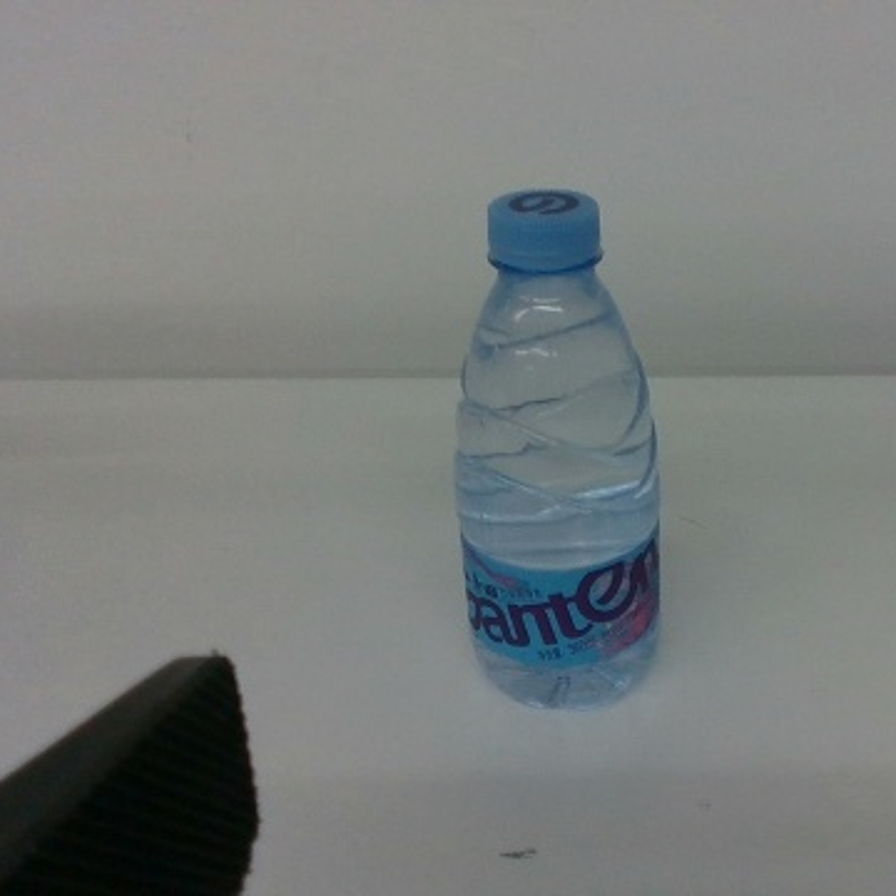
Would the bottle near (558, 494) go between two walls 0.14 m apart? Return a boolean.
True
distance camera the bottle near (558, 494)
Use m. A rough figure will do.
0.32
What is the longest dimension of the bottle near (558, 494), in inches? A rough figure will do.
6
